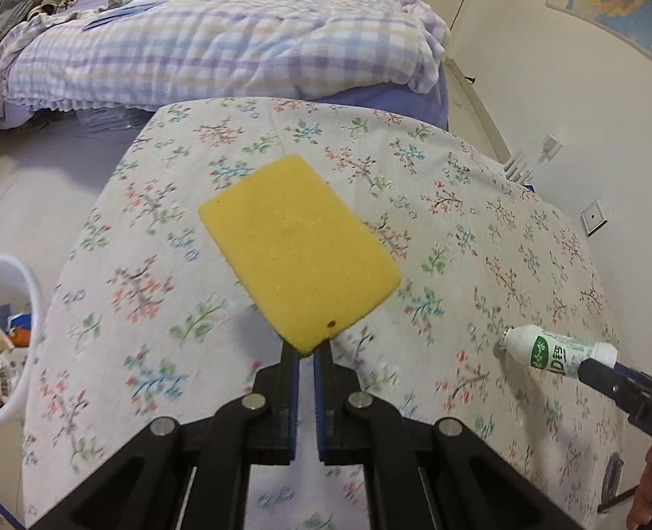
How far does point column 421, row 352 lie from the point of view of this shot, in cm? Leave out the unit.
22
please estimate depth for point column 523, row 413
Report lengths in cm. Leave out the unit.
21
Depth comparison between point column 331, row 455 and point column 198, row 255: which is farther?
point column 198, row 255
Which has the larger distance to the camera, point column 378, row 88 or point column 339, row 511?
point column 378, row 88
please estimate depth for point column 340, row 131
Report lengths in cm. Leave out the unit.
33
